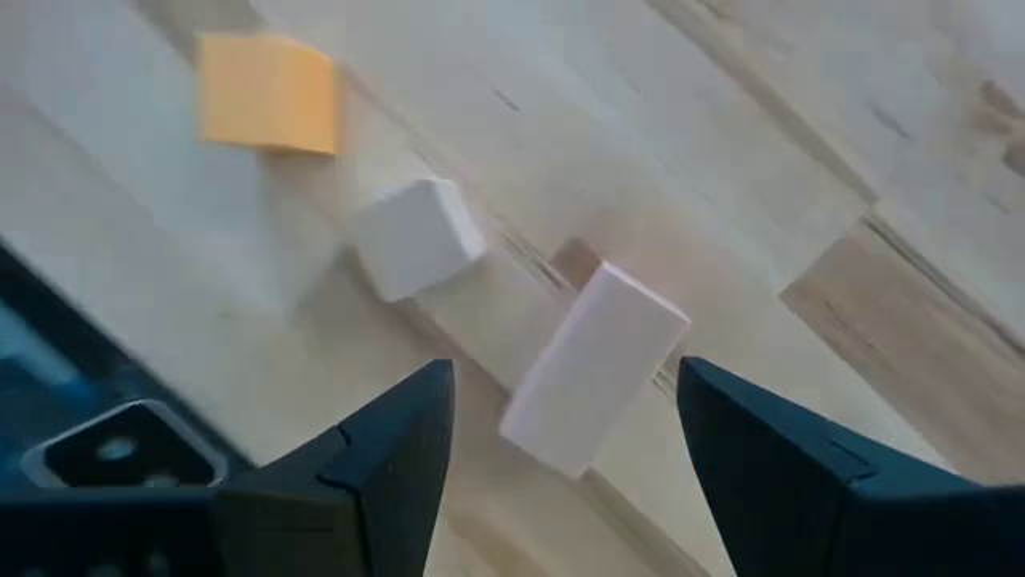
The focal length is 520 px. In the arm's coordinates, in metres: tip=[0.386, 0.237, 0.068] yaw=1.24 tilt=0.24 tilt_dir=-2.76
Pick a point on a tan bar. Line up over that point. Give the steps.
Tan bar: at (593, 369)
Where the gripper would land: (584, 319)
Gap right in the image ≈ 0.002 m
Gap up in the image ≈ -0.016 m
Image right, in the arm's axes = (cos(yaw), sin(yaw)) = (cos(1.24), sin(1.24)) = (0.325, 0.946)
Image up, in the arm's axes = (-sin(yaw), cos(yaw)) = (-0.946, 0.325)
Move = gap right · image right + gap up · image up = 0.002 · (0.325, 0.946) + (-0.016) · (-0.946, 0.325) = (0.016, -0.003) m
Target = tip + move = (0.386, 0.237) + (0.016, -0.003) = (0.402, 0.234) m
Length of the move = √(0.016² + (-0.003)²) = 0.016 m
Lined up before moving (within 0.02 m)? 0.016 < 0.02, so yes
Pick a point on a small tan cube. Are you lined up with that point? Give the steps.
Small tan cube: at (266, 93)
Where the gripper would land: (584, 319)
Gap right in the image ≈ -0.094 m
Gap up in the image ≈ 0.067 m
Image right, in the arm's axes = (cos(yaw), sin(yaw)) = (cos(1.24), sin(1.24)) = (0.325, 0.946)
Image up, in the arm's axes = (-sin(yaw), cos(yaw)) = (-0.946, 0.325)
Move = gap right · image right + gap up · image up = -0.094 · (0.325, 0.946) + 0.067 · (-0.946, 0.325) = (-0.094, -0.067) m
Target = tip + move = (0.386, 0.237) + (-0.094, -0.067) = (0.292, 0.170) m
Length of the move = √((-0.094)² + (-0.067)²) = 0.115 m
Lined up (within 0.02 m)? 0.115 ≥ 0.02, so no
